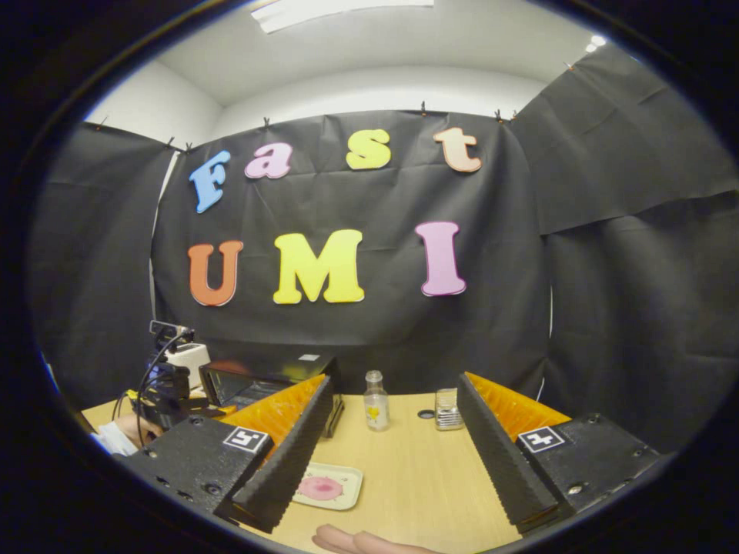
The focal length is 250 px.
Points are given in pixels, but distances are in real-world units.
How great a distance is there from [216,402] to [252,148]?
1186 millimetres

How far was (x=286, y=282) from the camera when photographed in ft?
2.96

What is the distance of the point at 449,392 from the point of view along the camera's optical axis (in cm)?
56.4

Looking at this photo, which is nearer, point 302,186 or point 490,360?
point 490,360

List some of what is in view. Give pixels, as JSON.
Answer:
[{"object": "pale rounded-square tray", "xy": [348, 478]}, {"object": "table", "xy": [421, 476]}]

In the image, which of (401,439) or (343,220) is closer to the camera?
(401,439)

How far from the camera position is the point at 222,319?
87.4 cm

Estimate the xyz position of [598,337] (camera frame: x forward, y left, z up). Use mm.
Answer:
(488, -700, -211)

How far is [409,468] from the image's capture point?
343mm

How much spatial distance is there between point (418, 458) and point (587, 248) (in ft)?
2.73

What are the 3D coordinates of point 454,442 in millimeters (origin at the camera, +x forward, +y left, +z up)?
(417, -183, -427)

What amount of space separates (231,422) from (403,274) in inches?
32.07

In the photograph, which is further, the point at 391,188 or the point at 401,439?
the point at 391,188

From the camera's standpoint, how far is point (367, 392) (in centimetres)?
53.4

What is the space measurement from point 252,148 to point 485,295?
50.05 inches

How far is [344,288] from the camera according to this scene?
0.89m

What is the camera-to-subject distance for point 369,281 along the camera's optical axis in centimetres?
87.9

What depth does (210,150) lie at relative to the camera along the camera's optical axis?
92.3 centimetres
